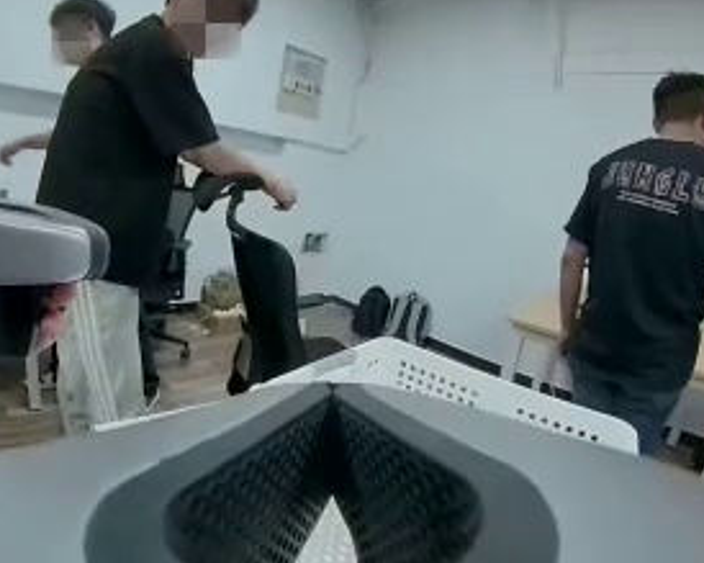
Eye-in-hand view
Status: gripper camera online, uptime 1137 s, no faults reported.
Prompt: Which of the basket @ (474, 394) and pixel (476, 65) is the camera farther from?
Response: pixel (476, 65)

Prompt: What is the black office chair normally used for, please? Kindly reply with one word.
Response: Sitting

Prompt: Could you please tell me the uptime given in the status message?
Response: 1137 s

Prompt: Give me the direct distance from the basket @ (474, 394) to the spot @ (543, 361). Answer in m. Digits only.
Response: 2.5

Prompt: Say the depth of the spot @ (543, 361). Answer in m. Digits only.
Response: 2.7

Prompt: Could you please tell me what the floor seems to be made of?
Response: The floor seems to be made of wood or wood-look planks.

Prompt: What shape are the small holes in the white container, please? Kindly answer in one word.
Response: Round

